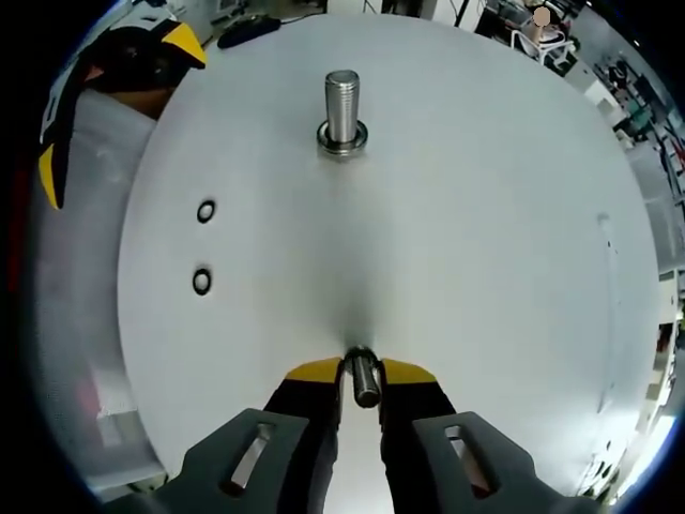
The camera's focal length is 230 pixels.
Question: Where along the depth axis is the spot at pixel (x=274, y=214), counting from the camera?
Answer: ~14.4 centimetres.

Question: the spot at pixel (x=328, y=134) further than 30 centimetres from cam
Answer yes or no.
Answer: No.

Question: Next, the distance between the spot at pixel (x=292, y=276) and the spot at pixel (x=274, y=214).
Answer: ~4.4 centimetres.

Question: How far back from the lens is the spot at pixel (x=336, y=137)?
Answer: ~13.3 centimetres.

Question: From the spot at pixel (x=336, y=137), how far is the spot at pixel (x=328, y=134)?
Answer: ~1.0 centimetres.

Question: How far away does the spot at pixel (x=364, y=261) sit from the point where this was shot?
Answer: ~14.0 centimetres.

